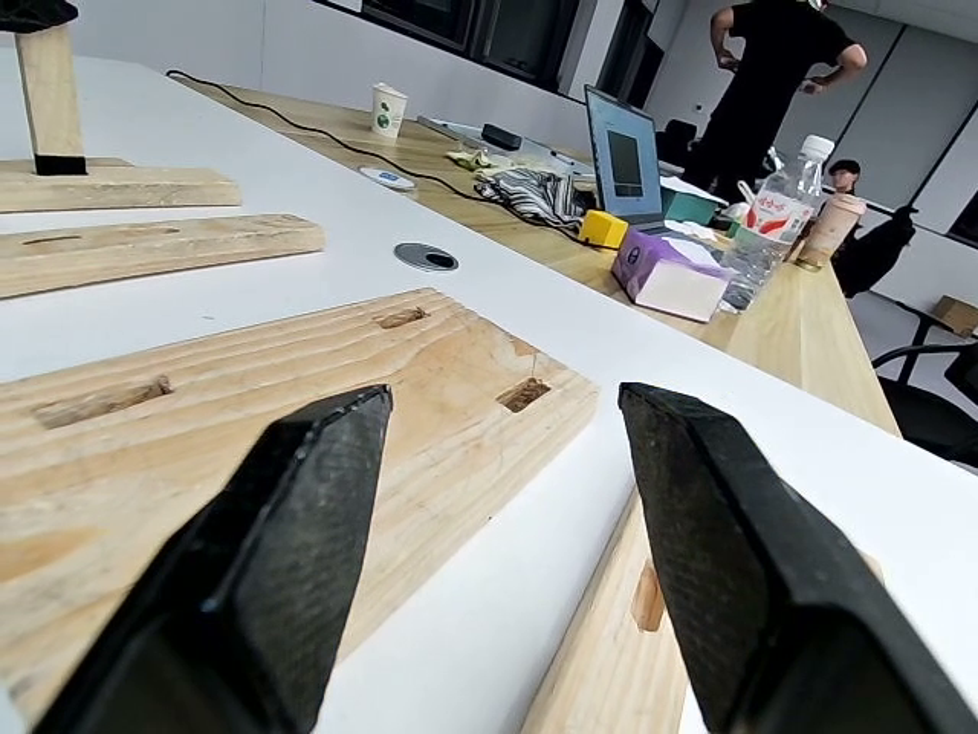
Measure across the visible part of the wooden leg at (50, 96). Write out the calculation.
Real size ≈ 8.9 cm
Edges: (41, 31), (62, 175)
Size in the image = √((62 − 41)² + (175 − 31)²) = 146 px
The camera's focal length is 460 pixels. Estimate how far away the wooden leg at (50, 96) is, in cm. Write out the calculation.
Depth = focal length × real size ÷ size in the image = 460 × 8.9 ÷ 146 = 28.0 cm
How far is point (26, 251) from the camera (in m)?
0.229
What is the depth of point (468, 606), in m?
0.162
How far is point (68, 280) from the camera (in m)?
0.242
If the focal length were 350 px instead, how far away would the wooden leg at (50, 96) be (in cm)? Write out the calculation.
Depth = focal length × real size ÷ size in the image = 350 × 8.9 ÷ 146 = 21.3 cm
